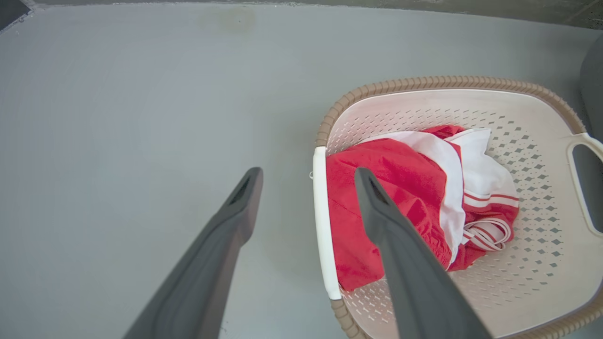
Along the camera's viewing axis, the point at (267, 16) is 13.1 in out.
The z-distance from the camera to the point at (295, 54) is 12.9 in.
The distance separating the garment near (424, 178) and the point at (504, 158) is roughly 5.1 in.
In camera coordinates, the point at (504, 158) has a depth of 10.8 in.
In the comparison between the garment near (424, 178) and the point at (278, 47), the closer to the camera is the garment near (424, 178).
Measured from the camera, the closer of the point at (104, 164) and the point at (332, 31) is the point at (104, 164).
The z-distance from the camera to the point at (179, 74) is 12.1 in.
